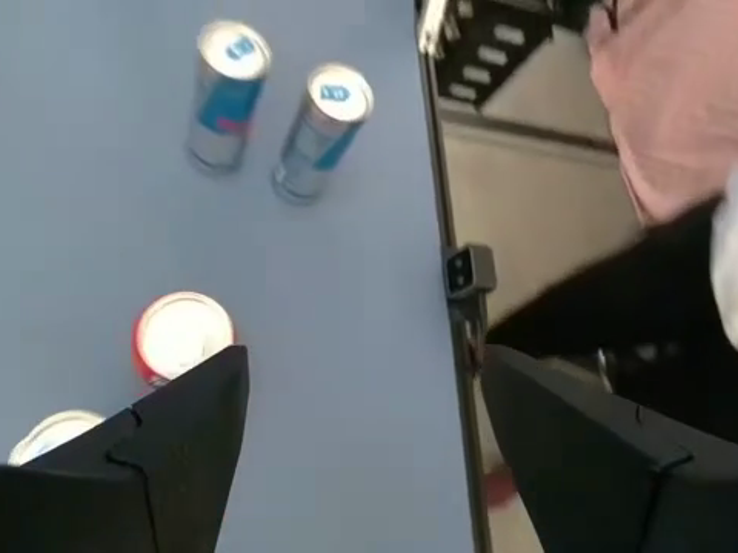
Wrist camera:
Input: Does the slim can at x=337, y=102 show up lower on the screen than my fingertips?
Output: no
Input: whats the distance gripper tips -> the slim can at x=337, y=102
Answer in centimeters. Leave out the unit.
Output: 31.4
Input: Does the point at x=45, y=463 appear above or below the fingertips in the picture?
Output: below
